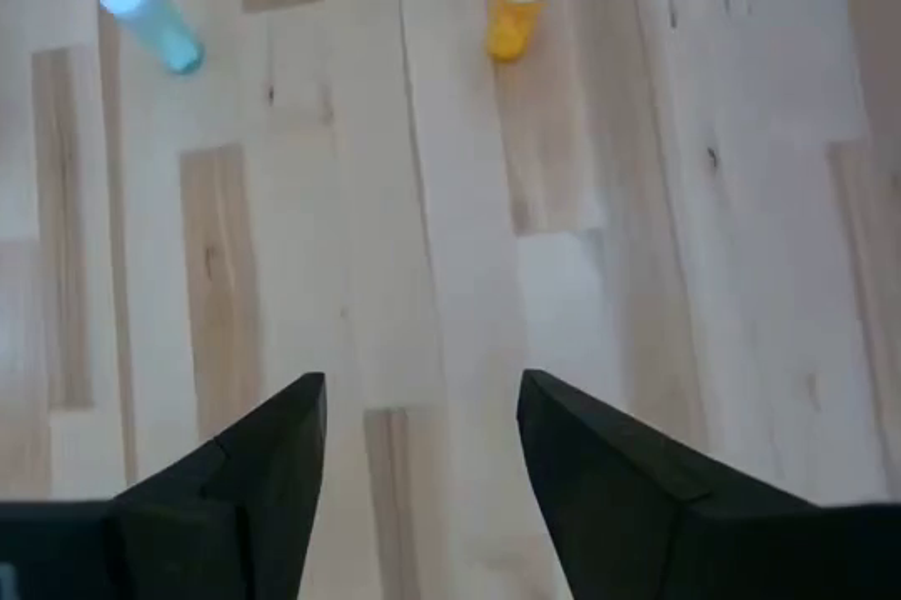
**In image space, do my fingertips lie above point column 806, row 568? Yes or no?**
Yes.

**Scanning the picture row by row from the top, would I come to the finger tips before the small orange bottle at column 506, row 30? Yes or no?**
No.

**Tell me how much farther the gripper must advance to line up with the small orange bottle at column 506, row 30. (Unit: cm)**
19.6cm.

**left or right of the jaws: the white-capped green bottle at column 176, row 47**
Left.

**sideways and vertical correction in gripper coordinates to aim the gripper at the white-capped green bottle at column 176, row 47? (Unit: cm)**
Left 11.8cm, then up 8.3cm.

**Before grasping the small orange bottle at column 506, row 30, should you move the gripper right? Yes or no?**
Yes.

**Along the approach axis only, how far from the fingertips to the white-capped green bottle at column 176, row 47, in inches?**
8.7in.

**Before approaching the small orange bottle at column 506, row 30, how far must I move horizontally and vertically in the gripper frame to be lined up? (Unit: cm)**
Right 5.2cm, then up 8.8cm.

